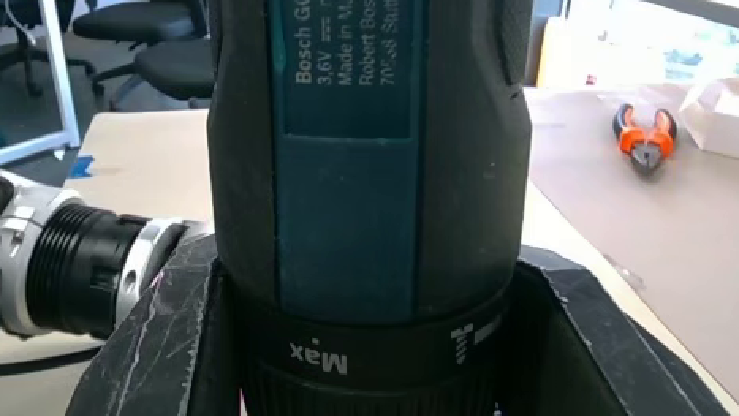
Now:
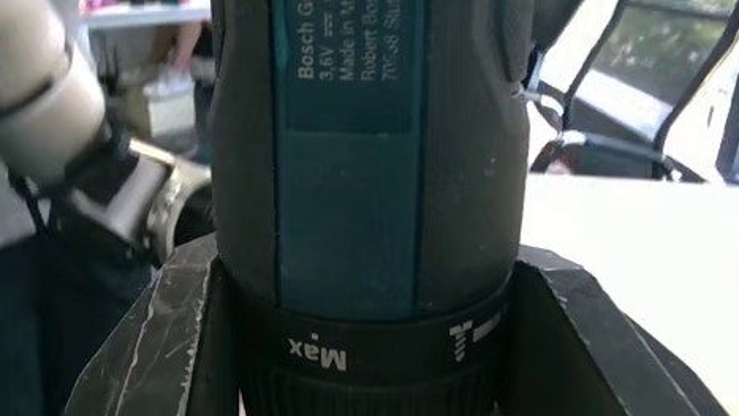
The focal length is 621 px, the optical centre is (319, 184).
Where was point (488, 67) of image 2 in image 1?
on the gripper
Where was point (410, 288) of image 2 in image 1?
on the gripper
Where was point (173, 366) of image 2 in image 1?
on the gripper
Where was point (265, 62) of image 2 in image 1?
on the gripper
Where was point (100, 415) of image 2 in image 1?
on the gripper
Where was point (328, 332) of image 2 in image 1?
on the gripper
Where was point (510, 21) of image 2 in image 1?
on the gripper
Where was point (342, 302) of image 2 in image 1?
on the gripper
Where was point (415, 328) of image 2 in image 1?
on the gripper
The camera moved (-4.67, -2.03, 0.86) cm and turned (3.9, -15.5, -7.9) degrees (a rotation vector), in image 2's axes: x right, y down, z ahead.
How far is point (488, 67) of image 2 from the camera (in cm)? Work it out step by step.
Same point in image 1: it moves with the camera, so can't triangulate
Estimated depth ≈ 6.3 cm
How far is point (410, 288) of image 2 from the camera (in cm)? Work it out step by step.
Same point in image 1: it moves with the camera, so can't triangulate
Estimated depth ≈ 6.8 cm
